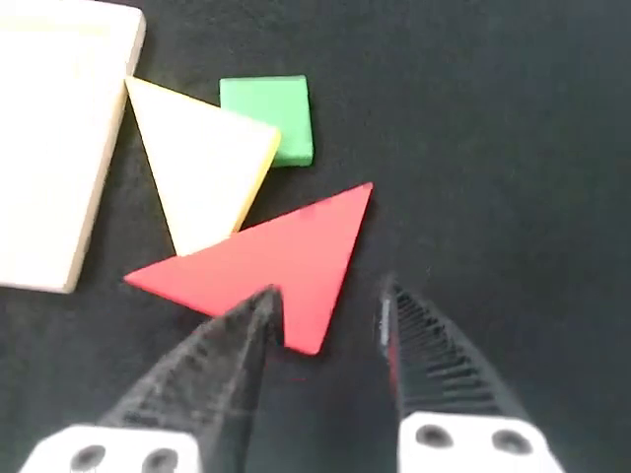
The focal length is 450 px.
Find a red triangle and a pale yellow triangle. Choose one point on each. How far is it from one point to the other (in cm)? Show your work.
Red triangle: pixel (299, 251), depth ~ 16.9 cm
Pale yellow triangle: pixel (209, 153), depth ~ 17.5 cm
Difference across the image ~ 5.2 cm
Depth difference = 17.5 - 16.9 = 0.6 cm
Distance = sqrt(difference across the image**2 + depth difference**2) = sqrt(5.2**2 + 0.6**2) = 5.2 cm
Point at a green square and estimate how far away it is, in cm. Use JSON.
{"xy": [274, 101], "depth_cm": 18.6}
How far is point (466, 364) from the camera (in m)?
0.09
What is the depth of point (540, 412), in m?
0.17
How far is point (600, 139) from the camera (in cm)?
21.0
